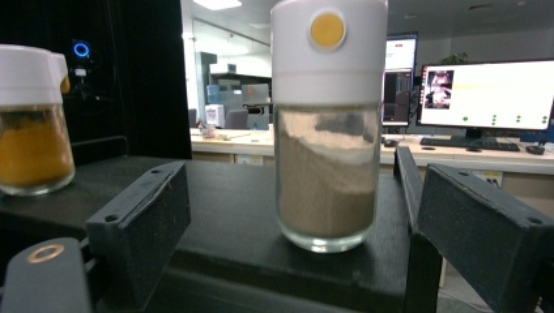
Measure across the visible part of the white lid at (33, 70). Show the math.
True span ≈ 4.4 cm
Endpoints: (33, 48), (33, 104)
Apparent span = 104 - 48 = 56 px
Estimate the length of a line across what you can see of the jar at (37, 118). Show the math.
True span ≈ 11.8 cm
Endpoints: (37, 48), (37, 193)
Apparent span = 193 - 48 = 145 px
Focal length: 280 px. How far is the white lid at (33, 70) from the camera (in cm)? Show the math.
Depth = focal length · true span / apparent span = 280 · 4.4 / 56 = 22.0 cm
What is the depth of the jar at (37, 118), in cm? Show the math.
Depth = focal length · true span / apparent span = 280 · 11.8 / 145 = 22.8 cm
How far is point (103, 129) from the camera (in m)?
1.289
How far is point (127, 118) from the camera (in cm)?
134.1
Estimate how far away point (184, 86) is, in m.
1.279
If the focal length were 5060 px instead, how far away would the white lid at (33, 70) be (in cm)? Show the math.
Depth = focal length · true span / apparent span = 5060 · 4.4 / 56 = 397.6 cm
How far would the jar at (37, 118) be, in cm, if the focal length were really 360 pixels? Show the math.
Depth = focal length · true span / apparent span = 360 · 11.8 / 145 = 29.3 cm
